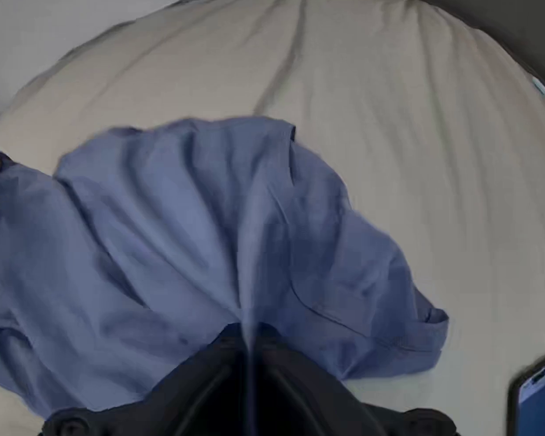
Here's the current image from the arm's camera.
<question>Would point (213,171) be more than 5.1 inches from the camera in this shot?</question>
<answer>yes</answer>
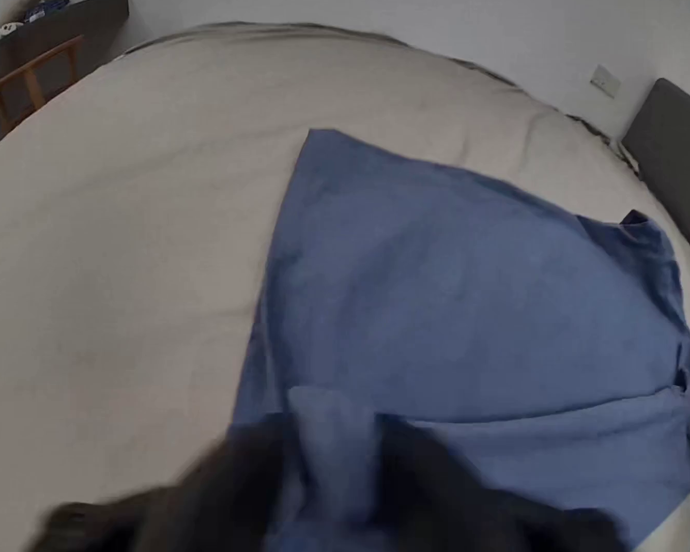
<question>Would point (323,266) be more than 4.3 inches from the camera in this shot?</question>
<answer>yes</answer>
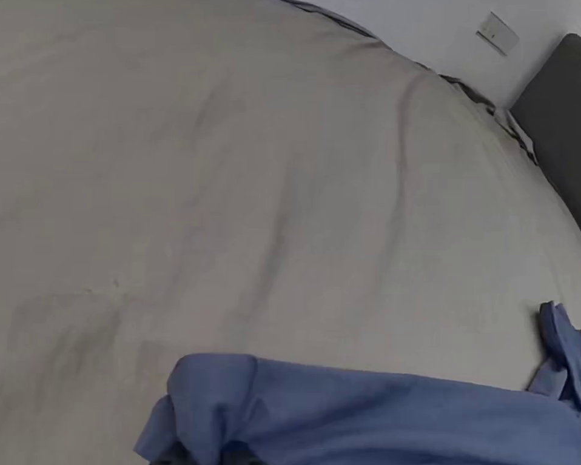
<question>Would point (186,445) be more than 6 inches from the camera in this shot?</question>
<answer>no</answer>
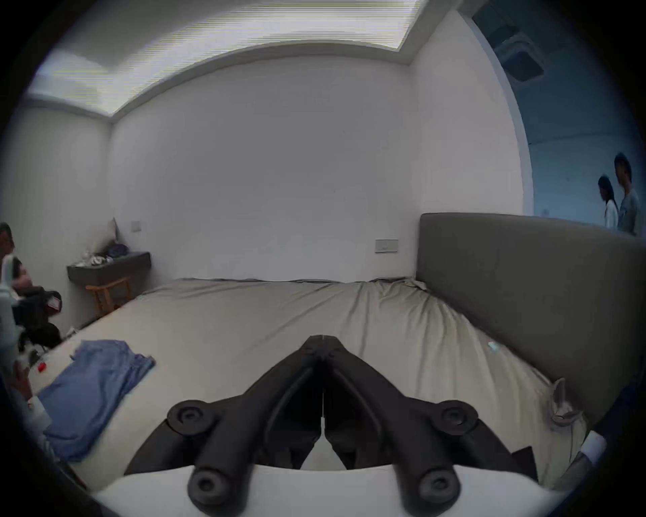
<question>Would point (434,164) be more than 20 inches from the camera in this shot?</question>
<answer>yes</answer>
